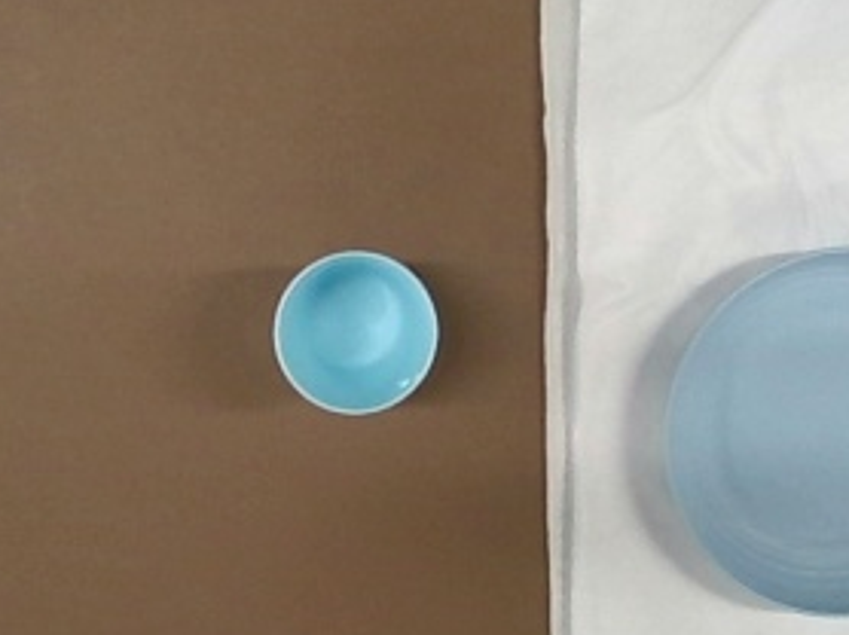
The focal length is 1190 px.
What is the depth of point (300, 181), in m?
0.627
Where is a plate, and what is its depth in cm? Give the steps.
Pixel: (847, 401)
Opposite edges: (847, 248), (847, 612)
Apparent span = 612 − 248 = 364 px
Actual span ≈ 19.5 cm
Distance from the camera = focal length × actual span / apparent span = 1190 × 19.5 / 364 = 63.8 cm
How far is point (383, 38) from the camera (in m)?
0.621
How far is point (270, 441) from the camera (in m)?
0.637
